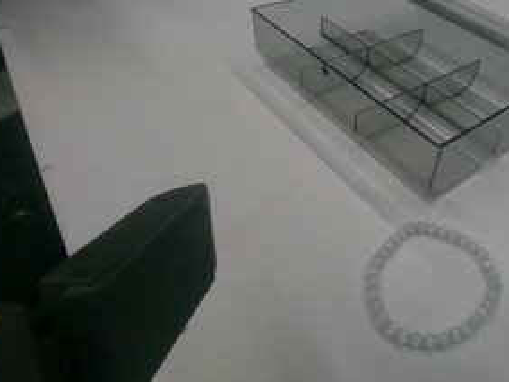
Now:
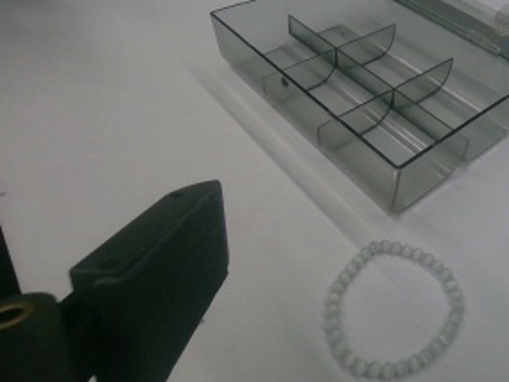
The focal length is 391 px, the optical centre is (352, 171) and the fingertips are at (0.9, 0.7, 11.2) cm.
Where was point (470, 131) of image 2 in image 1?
[500, 124]
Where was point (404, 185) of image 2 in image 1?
[442, 167]
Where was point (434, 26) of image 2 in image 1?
[462, 29]
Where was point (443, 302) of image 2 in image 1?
[480, 280]
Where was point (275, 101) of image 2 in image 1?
[310, 93]
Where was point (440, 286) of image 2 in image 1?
[476, 266]
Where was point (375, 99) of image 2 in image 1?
[407, 93]
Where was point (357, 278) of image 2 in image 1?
[394, 256]
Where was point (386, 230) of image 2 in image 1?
[421, 213]
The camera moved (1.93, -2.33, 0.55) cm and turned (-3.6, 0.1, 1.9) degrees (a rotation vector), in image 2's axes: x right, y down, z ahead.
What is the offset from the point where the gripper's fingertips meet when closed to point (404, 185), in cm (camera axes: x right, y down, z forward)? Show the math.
Same point in image 1: (442, 167)
Lens distortion: small
With the camera's turn undone = (442, 167) rotated by (3.6, -0.1, -1.9) degrees = (441, 139)
Shift in y = 139 - 185 = -46 px
Pixels from centre = 139 - 171 = -32 px
Depth = (focal length * move down - pixels from centre * move ahead) / shift = (391 * (-2.33) - (-32) * 0.55) / (-46) = (-911.03 - (-17.6)) / (-46) = -893.43 / (-46) = 19.4 cm
Right of the camera = (x - centre x) * depth / focal length = (404 - 352) * 19.4 / 391 = 2.6 cm
Down from the camera = (y - centre y) * depth / focal length = (185 - 171) * 19.4 / 391 = 0.7 cm
Offset = (right, down, depth) - fingertips = (2.6, 0.7, 19.4) - (0.9, 0.7, 11.2) = (1.7, 0.0, 8.2) cm
Between the fingers? no
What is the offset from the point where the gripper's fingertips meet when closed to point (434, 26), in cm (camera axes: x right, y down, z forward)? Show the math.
Same point in image 1: (462, 29)
Lens distortion: small
With the camera's turn undone = (462, 29) rotated by (3.6, -0.1, -1.9) degrees = (459, -3)
Shift in y = -3 - 26 = -29 px
Pixels from centre = -3 - 171 = -174 px
Depth = (focal length * move down - pixels from centre * move ahead) / shift = (391 * (-2.33) - (-174) * 0.55) / (-29) = (-911.03 - (-95.7)) / (-29) = -815.33 / (-29) = 28.1 cm
Right of the camera = (x - centre x) * depth / focal length = (434 - 352) * 28.1 / 391 = 5.9 cm
Down from the camera = (y - centre y) * depth / focal length = (26 - 171) * 28.1 / 391 = -10.4 cm
Offset = (right, down, depth) - fingertips = (5.9, -10.4, 28.1) - (0.9, 0.7, 11.2) = (5.0, -11.1, 16.9) cm
Between the fingers? no
